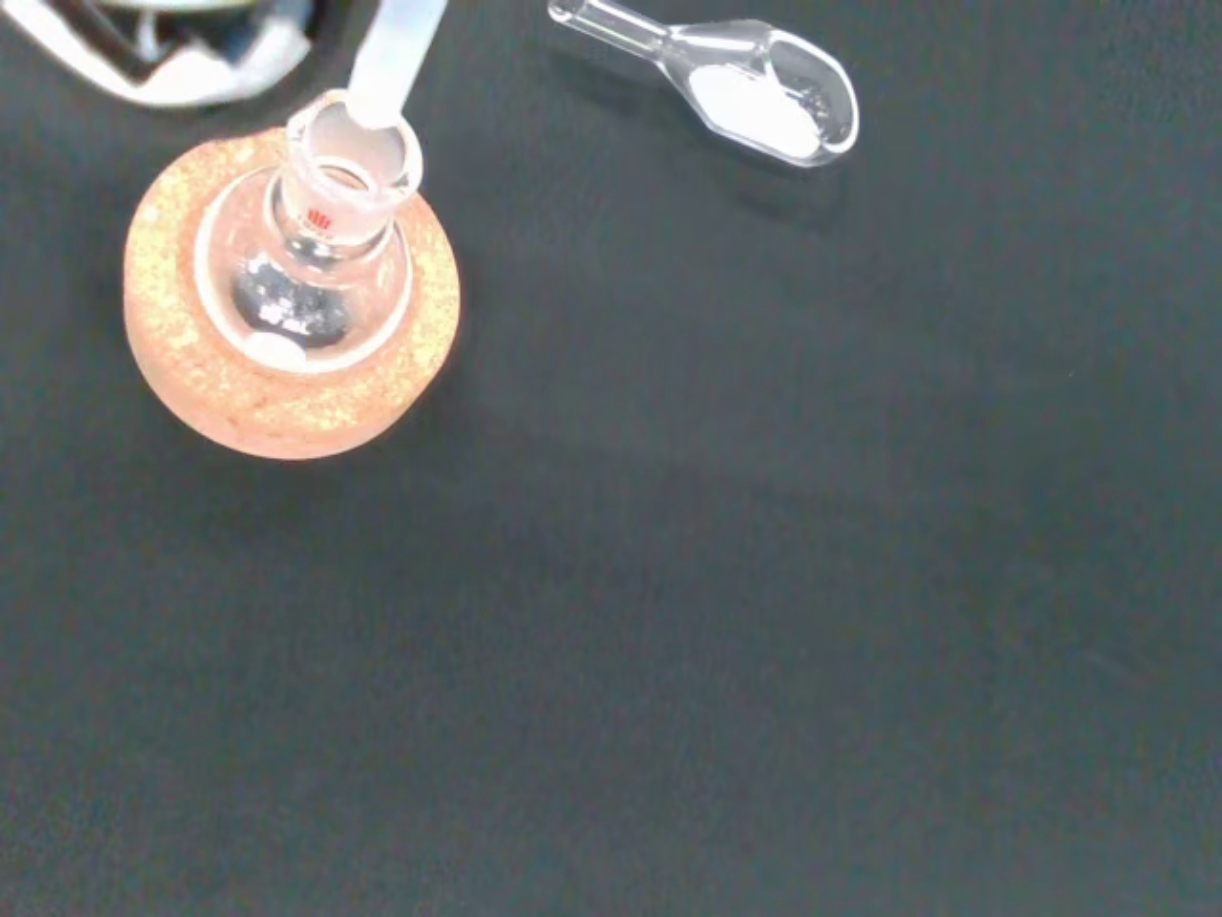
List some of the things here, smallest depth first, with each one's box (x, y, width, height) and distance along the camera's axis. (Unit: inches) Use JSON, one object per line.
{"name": "glass round-bottom flask", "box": [195, 90, 227, 284], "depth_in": 10.3}
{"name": "shiny metal object", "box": [0, 0, 319, 107], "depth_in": 12.2}
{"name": "glass weighing funnel", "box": [550, 0, 309, 168], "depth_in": 15.0}

